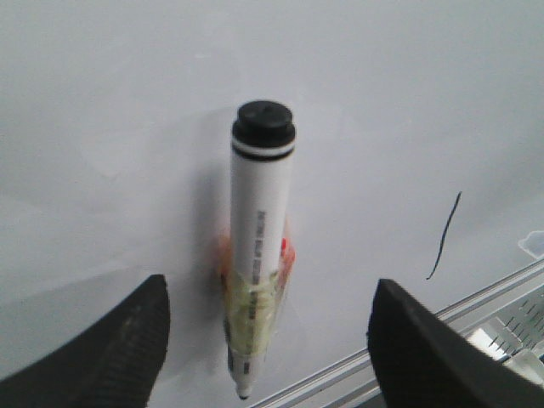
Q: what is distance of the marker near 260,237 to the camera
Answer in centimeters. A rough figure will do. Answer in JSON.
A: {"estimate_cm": 11}
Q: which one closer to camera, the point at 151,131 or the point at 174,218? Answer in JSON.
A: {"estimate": "point at 151,131"}
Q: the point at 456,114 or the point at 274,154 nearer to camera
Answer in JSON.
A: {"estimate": "point at 274,154"}
